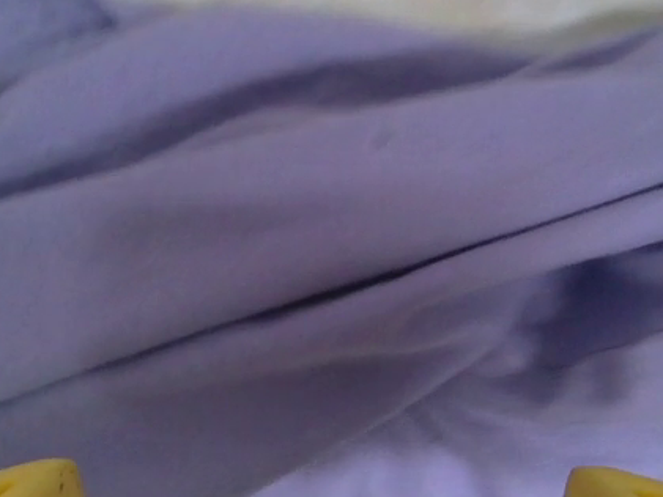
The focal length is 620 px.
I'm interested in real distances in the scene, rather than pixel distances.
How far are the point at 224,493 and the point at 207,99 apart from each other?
0.108 m

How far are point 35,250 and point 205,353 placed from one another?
1.95 inches

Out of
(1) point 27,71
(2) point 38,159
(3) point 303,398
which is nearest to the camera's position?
(3) point 303,398

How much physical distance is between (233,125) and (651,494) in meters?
0.142

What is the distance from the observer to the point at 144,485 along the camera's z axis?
0.476ft

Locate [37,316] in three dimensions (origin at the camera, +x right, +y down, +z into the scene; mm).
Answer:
(-73, 17, 151)

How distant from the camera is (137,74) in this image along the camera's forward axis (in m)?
0.176

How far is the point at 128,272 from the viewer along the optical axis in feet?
0.502

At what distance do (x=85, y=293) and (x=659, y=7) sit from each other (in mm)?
211

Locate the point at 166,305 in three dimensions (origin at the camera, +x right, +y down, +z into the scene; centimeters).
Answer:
(-4.1, 1.4, 15.3)

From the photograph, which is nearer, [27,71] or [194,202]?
[194,202]

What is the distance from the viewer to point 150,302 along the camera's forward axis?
153 millimetres

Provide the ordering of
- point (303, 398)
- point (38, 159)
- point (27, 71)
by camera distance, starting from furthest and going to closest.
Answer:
1. point (27, 71)
2. point (38, 159)
3. point (303, 398)

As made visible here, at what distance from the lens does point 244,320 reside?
0.509 feet

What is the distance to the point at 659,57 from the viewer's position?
0.184 meters

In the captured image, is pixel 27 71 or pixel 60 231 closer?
pixel 60 231

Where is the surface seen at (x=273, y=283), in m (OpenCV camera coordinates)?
(-0.014, 0.009, 0.154)

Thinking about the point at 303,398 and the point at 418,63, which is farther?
the point at 418,63

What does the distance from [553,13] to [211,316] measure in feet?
0.522

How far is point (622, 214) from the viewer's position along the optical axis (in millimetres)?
155

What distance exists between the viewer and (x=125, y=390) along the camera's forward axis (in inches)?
6.01

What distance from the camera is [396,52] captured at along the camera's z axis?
0.190 meters

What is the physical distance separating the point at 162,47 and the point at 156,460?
0.368ft
